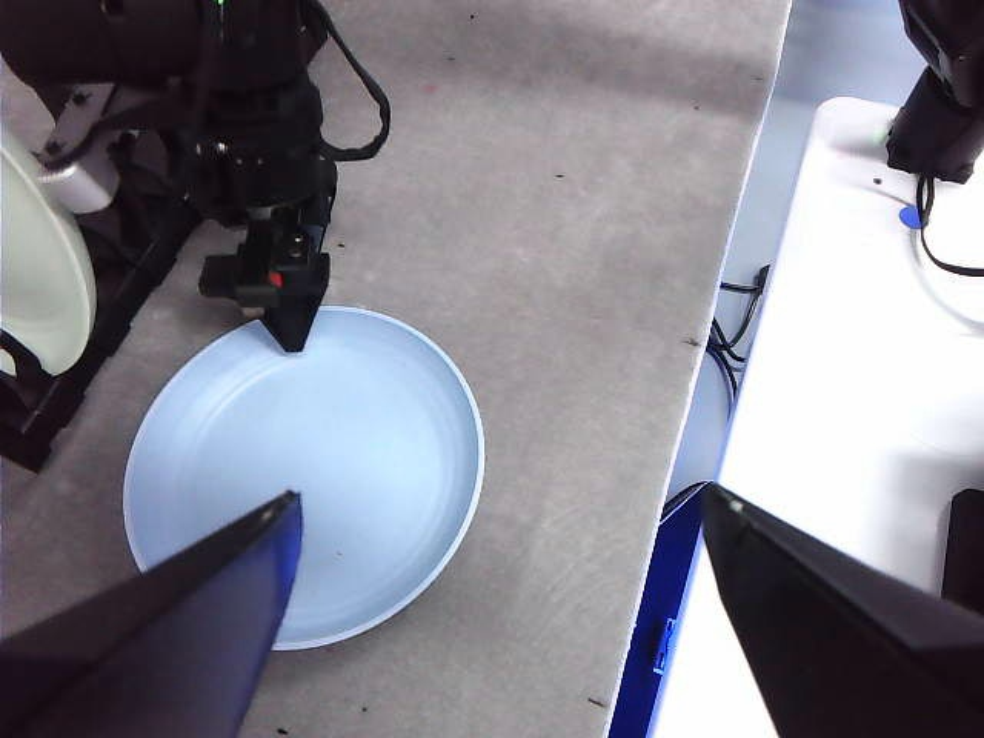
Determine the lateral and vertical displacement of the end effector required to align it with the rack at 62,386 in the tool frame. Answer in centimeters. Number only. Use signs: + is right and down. -27, 9
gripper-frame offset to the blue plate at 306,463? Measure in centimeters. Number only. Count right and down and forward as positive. -12, 12, 25
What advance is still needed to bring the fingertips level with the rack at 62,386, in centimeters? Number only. 28
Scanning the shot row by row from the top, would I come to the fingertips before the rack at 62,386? no
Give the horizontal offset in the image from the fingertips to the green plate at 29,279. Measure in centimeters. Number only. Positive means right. -27
